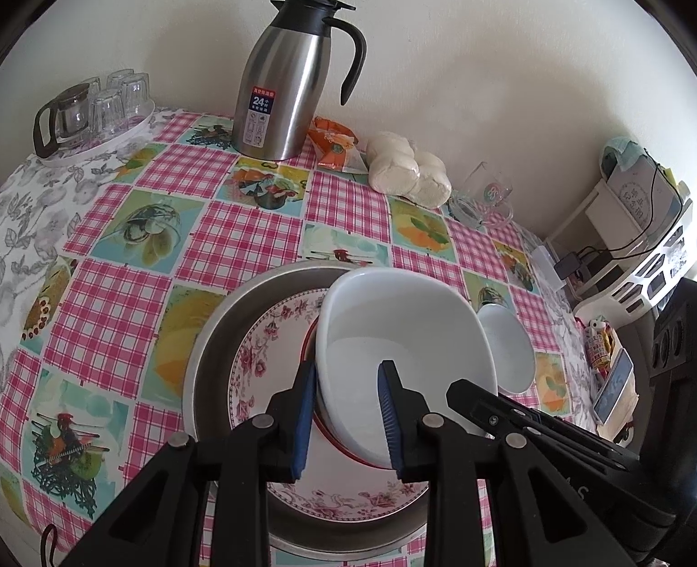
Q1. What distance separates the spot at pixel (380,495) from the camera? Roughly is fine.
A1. 16 centimeters from the camera.

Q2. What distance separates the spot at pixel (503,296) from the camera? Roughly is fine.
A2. 42 centimeters from the camera.

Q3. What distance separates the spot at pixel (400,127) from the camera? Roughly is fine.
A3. 51 centimeters from the camera.

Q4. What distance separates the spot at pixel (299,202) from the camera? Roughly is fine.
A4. 36 centimeters from the camera.

